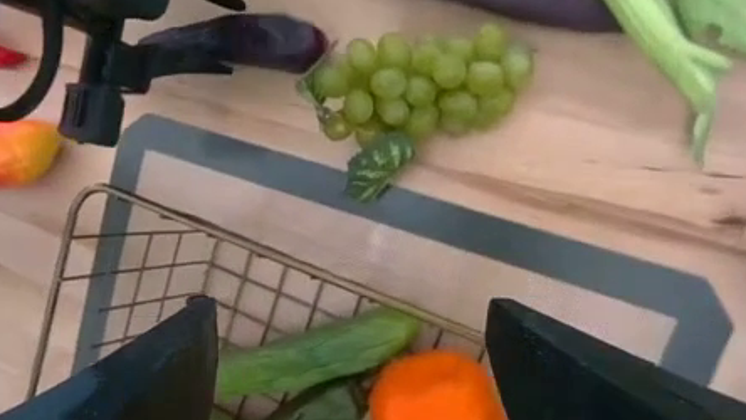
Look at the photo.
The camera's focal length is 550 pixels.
If the dark purple eggplant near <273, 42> were knocked directly away from the orange fruit near <434, 400>, would it slide toward the right or left edge of the picture? Answer: left
Measuring the leaf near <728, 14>'s sideways offset from the gripper along the camera's left-to-right axis, is it positive or negative? Answer: positive
If a gripper meant to grasp the leftmost of the dark purple eggplant or the orange fruit near <434, 400> in the image slipped onto the other one, which did it end up grasping? Answer: the orange fruit
After spinning the image a full circle, would the leaf lie left or right of centre? Answer: right
If you cut the picture in two and binned the half without the part of the basket near <172, 257>, which half, right or left, did you bin? Answer: right
